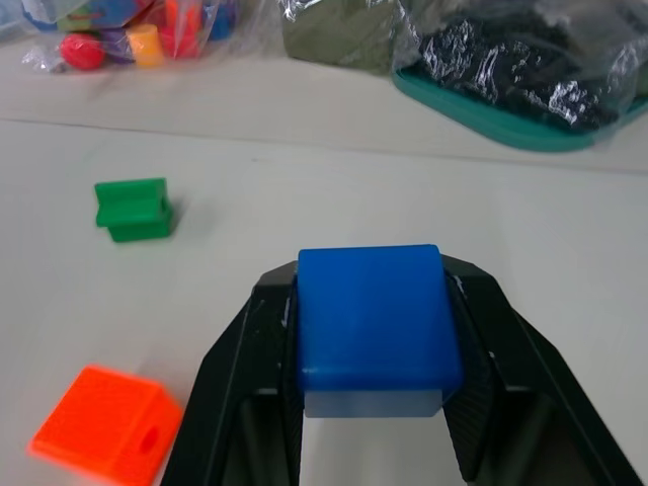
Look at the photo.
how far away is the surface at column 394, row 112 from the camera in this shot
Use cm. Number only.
31.7
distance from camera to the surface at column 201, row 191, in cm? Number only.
24.1
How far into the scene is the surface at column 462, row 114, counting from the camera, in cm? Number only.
29.4
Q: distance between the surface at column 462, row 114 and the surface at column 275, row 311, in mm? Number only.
273
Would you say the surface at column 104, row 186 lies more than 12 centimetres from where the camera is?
yes
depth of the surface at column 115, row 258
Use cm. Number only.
20.6
